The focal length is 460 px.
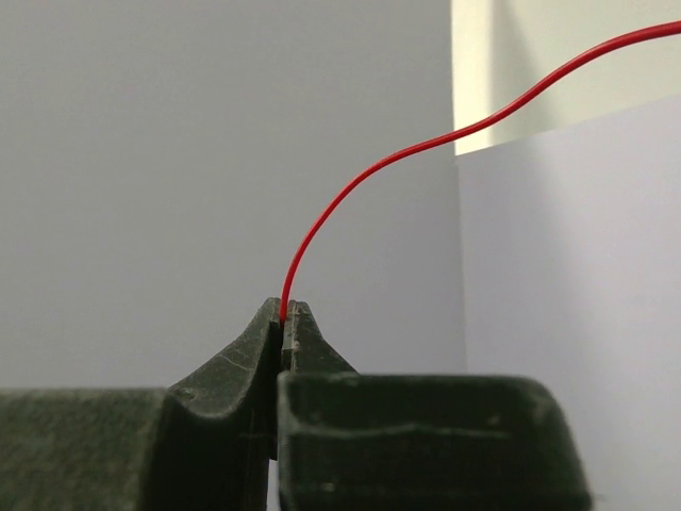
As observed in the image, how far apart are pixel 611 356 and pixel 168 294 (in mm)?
496

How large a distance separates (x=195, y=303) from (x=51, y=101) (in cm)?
29.7

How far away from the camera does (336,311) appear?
0.645 m

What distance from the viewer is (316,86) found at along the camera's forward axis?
61.2 cm

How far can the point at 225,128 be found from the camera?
58.1cm

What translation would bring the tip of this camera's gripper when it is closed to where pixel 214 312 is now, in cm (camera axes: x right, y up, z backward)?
(-14.7, -5.6, -44.2)

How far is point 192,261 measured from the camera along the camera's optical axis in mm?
577

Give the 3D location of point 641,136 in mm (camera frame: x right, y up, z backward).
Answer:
(280, 111, -450)

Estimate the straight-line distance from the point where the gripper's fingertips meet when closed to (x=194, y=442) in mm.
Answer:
105

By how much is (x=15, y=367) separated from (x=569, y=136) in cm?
68.9

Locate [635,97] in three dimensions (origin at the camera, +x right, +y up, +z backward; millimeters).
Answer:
(359, 193, -587)

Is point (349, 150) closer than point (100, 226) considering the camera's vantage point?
No

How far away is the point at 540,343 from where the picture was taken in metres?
0.558

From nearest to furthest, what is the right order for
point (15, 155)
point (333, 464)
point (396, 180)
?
point (333, 464) → point (15, 155) → point (396, 180)

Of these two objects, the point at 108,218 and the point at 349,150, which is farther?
the point at 349,150

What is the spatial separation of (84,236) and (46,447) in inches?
23.12

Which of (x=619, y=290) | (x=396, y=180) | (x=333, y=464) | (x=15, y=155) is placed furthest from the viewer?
(x=396, y=180)

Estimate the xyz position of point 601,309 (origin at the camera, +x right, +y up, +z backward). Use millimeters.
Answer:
(263, -54, -485)

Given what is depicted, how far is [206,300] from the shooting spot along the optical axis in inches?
23.04

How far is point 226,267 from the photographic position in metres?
0.591

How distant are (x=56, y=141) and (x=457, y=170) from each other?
539 mm

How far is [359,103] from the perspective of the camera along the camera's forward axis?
63.2 cm

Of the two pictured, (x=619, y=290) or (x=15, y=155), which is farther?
(x=15, y=155)

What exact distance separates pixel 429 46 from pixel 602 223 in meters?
0.347

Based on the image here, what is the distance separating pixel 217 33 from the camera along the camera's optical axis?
57.0 centimetres

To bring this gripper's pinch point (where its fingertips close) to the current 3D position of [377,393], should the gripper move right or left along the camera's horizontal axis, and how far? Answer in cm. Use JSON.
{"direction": "right", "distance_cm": 2.0}

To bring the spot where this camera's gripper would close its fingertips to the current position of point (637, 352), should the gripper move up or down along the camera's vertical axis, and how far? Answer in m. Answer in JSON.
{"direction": "down", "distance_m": 0.073}
